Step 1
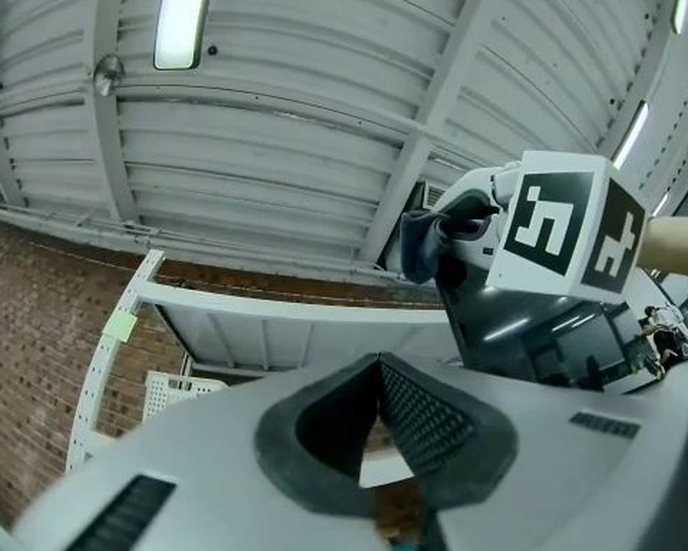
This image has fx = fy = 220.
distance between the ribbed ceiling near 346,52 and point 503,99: 43 inches
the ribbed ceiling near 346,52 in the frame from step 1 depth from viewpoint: 32 inches
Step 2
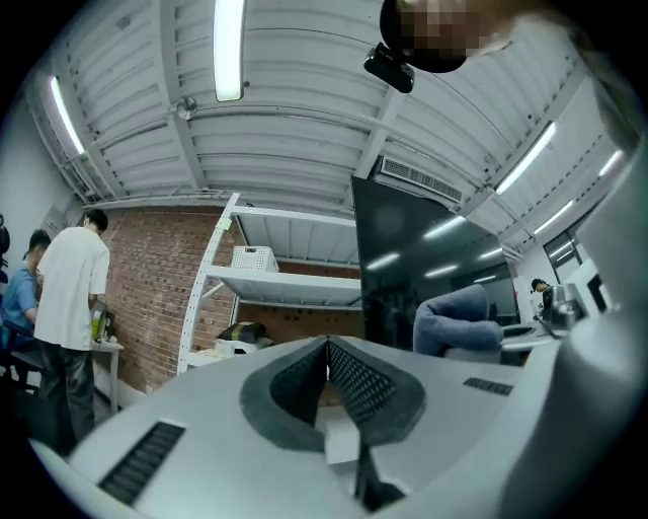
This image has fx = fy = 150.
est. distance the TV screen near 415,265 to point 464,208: 105 inches
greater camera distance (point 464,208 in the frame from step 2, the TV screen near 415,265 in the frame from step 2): point 464,208 in the frame from step 2
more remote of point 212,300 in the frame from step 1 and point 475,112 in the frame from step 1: point 475,112 in the frame from step 1
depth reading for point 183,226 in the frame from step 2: 56 inches
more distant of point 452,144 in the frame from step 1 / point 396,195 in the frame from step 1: point 396,195 in the frame from step 1
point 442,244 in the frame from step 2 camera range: 20 inches
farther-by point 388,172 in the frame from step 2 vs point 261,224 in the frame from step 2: 14 inches
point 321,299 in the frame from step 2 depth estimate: 46 inches
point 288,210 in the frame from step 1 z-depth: 61 inches
